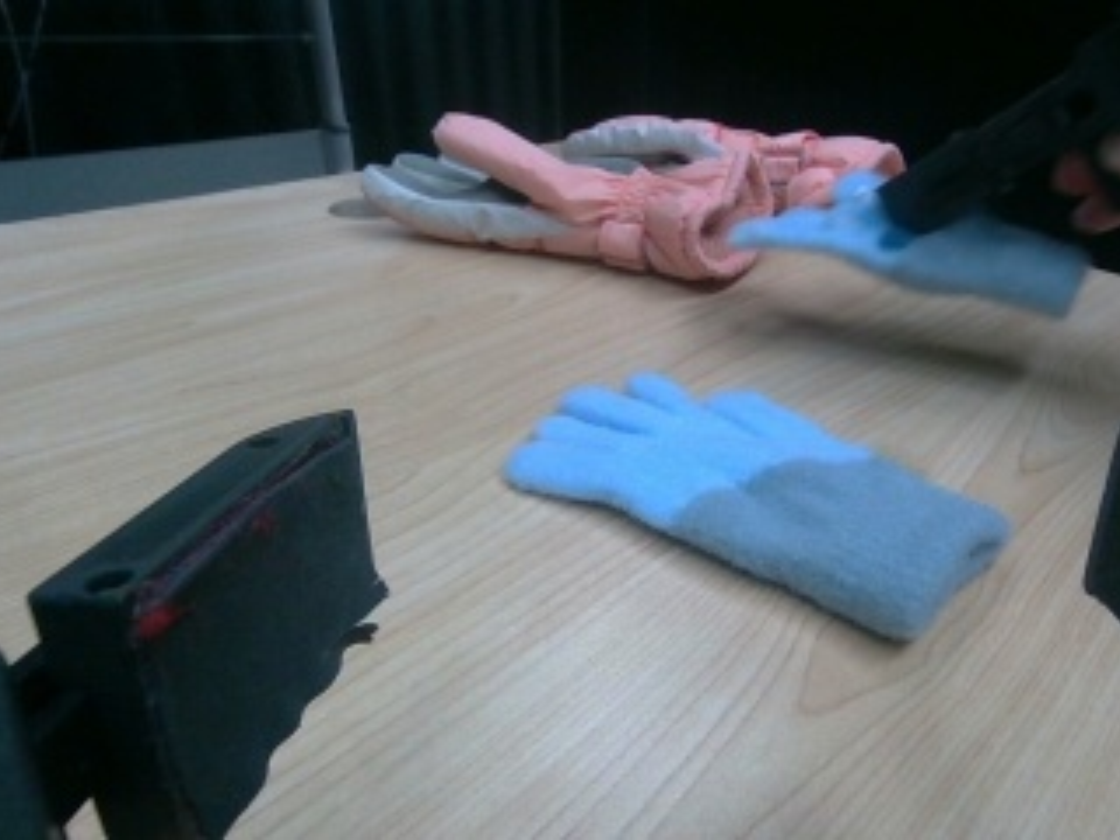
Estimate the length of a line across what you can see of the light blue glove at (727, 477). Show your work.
Actual size ≈ 13.3 cm
Opposite edges: (560, 409), (972, 576)
Apparent size = √((972 - 560)² + (576 - 409)²) = 445 px
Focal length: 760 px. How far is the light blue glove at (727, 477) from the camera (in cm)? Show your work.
Depth = focal length · actual size / apparent size = 760 · 13.3 / 445 = 22.7 cm
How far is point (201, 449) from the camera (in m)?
0.23
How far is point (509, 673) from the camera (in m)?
0.16
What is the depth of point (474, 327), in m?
0.32
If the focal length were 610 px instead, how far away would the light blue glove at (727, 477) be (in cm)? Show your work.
Depth = focal length · actual size / apparent size = 610 · 13.3 / 445 = 18.2 cm
